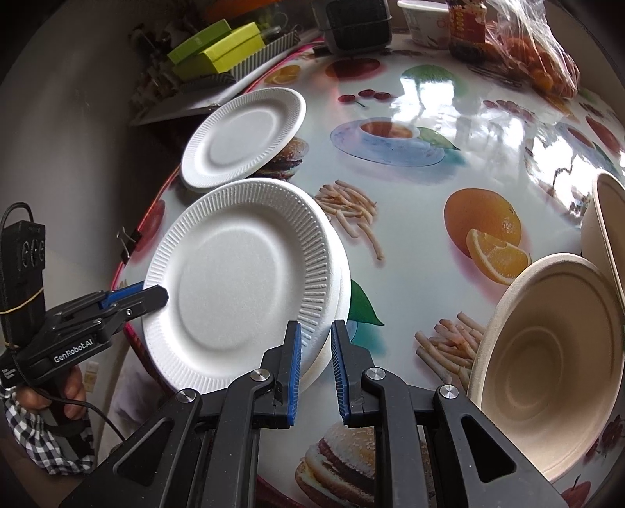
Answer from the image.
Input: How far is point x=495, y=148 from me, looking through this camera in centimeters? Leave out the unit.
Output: 15.3
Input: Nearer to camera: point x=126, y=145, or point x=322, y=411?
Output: point x=322, y=411
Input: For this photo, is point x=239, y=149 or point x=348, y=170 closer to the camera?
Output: point x=348, y=170
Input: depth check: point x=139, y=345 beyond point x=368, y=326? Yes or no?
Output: yes
